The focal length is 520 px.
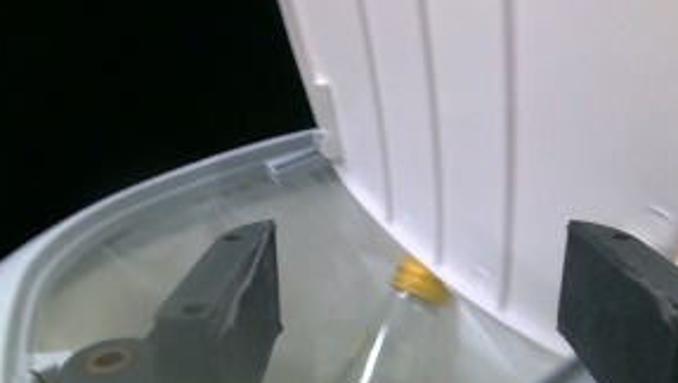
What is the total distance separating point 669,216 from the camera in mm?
79

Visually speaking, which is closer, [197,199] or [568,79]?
[568,79]

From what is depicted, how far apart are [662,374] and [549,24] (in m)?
0.072

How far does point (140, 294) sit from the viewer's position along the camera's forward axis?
0.731ft

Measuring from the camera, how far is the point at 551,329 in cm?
14.0

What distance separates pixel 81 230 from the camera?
7.94 inches

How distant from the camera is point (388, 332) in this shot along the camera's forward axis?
0.898 feet

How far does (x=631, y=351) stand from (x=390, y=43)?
11.7 centimetres

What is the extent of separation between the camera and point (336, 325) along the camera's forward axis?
0.276 metres

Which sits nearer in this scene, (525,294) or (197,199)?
(525,294)

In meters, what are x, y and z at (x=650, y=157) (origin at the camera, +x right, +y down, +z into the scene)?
(0.061, -0.007, 0.096)

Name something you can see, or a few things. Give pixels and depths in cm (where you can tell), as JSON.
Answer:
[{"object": "lid", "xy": [513, 119], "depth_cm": 12.7}, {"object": "bottle", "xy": [376, 355]}]

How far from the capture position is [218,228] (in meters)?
0.234

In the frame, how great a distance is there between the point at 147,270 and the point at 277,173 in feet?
0.228

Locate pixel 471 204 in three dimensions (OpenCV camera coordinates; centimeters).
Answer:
(4.2, 0.4, 15.9)

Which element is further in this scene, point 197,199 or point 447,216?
point 197,199

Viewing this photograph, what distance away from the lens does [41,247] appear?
188 millimetres

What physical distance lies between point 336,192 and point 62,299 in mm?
120
